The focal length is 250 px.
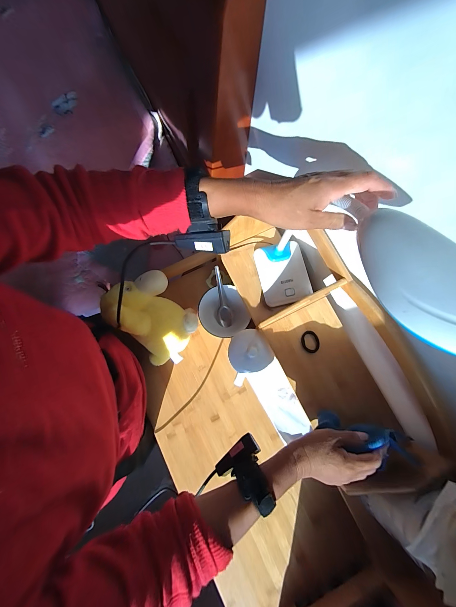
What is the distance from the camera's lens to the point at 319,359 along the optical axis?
0.491m

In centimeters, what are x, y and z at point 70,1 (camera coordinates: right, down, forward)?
(-66.2, -127.1, 103.6)

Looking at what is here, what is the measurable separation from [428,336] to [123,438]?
421mm

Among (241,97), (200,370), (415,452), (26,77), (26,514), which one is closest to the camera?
(26,514)

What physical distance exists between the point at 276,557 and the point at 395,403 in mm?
441

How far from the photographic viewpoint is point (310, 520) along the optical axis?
568mm

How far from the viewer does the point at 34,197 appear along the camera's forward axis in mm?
231

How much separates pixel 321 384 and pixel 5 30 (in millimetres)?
1814

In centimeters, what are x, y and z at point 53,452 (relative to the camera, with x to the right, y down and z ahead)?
(-14.7, 12.6, 20.7)

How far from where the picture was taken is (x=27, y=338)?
228mm

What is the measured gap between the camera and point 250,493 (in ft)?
1.032

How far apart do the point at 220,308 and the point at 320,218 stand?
380 millimetres

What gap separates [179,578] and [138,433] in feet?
0.669

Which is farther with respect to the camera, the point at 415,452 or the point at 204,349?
the point at 204,349

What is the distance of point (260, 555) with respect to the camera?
0.564 meters

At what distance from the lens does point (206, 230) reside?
0.312m

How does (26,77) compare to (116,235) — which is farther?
(26,77)

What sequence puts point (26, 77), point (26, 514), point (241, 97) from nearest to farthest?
point (26, 514)
point (241, 97)
point (26, 77)

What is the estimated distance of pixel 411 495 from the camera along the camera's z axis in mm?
390

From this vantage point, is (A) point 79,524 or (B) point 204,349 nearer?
(A) point 79,524

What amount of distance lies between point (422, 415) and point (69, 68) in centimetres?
160.8

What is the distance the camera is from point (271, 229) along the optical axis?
606mm

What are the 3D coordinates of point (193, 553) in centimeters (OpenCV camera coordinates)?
(-3.8, 27.3, 26.9)
